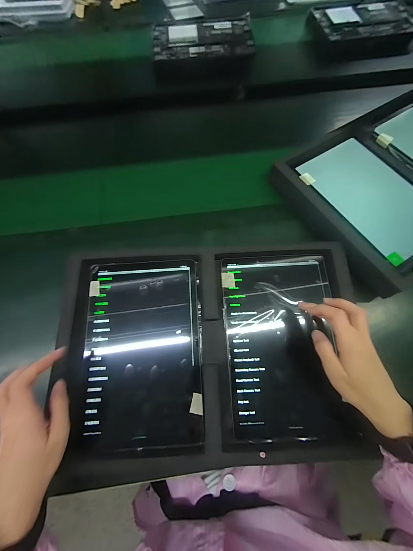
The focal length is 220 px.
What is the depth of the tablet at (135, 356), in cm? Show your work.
Edges: (139, 259), (139, 454)
Real size ~ 28.4 cm
Size in the image = 454 - 259 = 195 px
Distance = focal length * real size / size in the image = 220 * 28.4 / 195 = 32.0 cm
